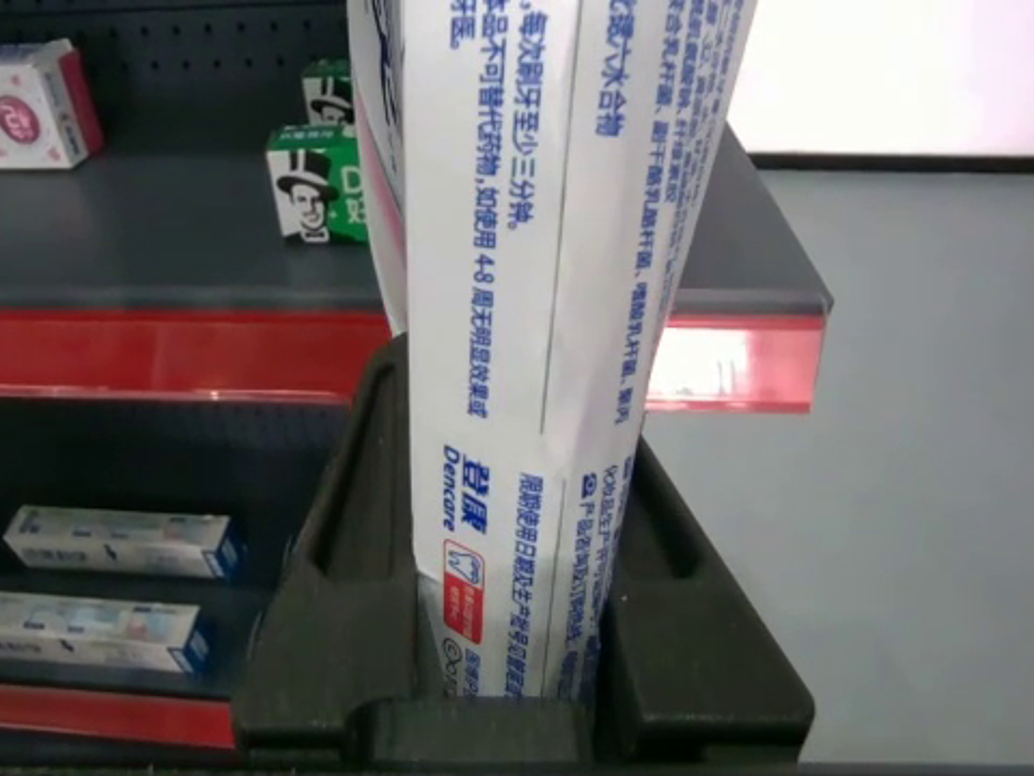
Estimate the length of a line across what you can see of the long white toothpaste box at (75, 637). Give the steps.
Real size: about 5.6 cm
Edges: (74, 662), (79, 598)
Size in pixels = sqrt((79 - 74)^2 + (662 - 598)^2) = 64 px
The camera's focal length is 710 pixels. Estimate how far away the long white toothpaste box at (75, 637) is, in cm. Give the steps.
Depth = focal length * real size / size in pixels = 710 * 5.6 / 64 = 62.1 cm
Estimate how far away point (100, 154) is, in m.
0.458
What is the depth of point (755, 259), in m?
0.317
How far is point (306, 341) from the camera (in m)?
0.313
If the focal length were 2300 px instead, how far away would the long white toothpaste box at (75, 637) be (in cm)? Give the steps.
Depth = focal length * real size / size in pixels = 2300 * 5.6 / 64 = 201.2 cm
